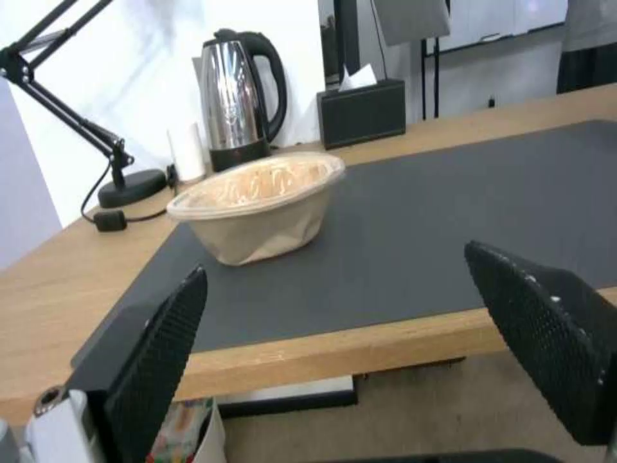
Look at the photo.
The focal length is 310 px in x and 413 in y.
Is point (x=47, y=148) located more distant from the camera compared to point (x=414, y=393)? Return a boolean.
false
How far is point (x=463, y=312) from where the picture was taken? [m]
0.241 m
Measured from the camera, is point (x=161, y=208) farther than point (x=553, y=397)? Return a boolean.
true
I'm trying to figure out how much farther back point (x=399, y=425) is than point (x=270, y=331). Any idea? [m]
0.860 m
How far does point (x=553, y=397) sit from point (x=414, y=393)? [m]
1.279 m
